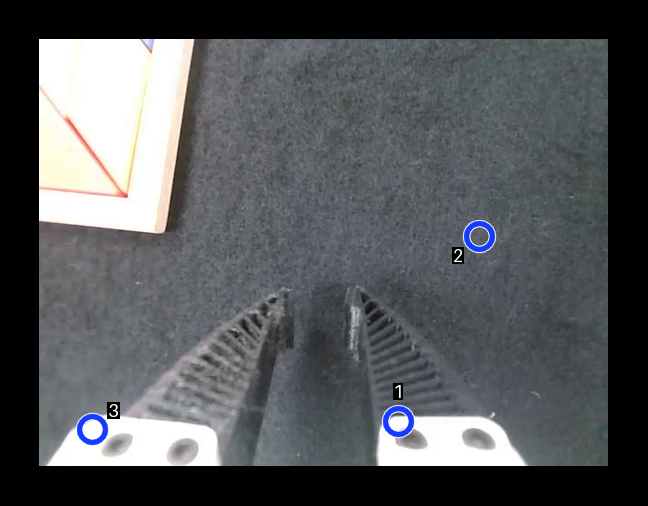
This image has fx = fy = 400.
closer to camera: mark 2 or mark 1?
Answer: Mark 1 is closer to the camera.
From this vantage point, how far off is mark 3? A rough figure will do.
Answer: Maybe 7 centimeters.
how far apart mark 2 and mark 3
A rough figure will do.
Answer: About 12 centimeters, straight-line.
